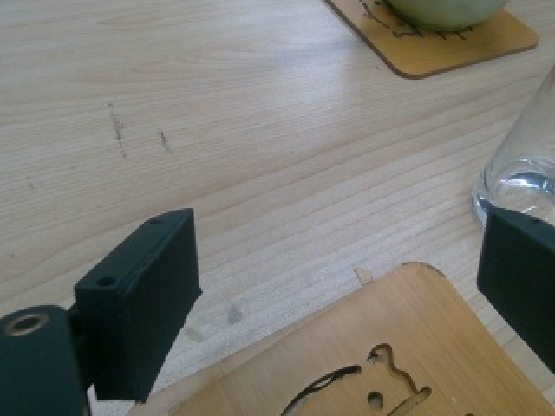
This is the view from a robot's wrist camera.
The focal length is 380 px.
In the comparison between the coaster at pixel [384, 364] and the spot at [540, 203], the closer to the camera is the coaster at pixel [384, 364].
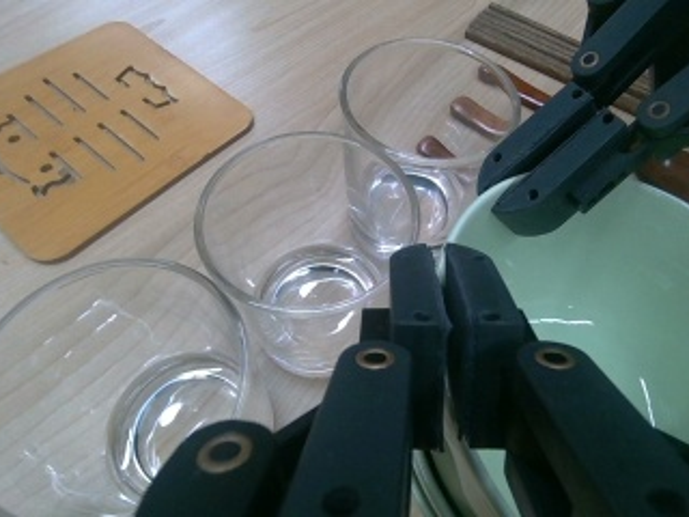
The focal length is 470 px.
In the comparison between the green bowl at pixel [675, 324] and the spot at [461, 455], the closer to the camera is the spot at [461, 455].
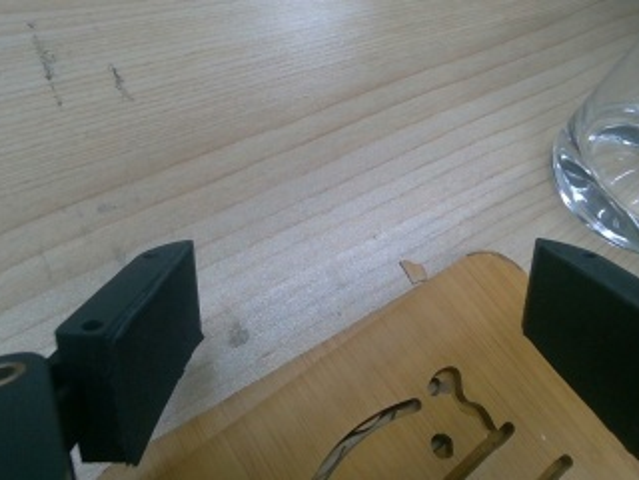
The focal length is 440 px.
In the comparison between the wooden coaster at pixel [452, 399] and the spot at [208, 187], the closer to the camera is the wooden coaster at pixel [452, 399].
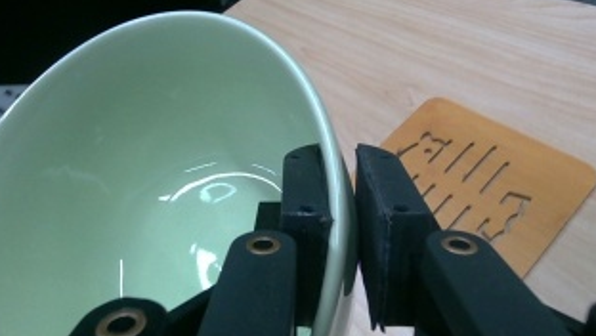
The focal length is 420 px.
In the comparison between the pale green bowl at pixel [117, 201] and the wooden trivet at pixel [493, 178], the closer to the camera is the pale green bowl.
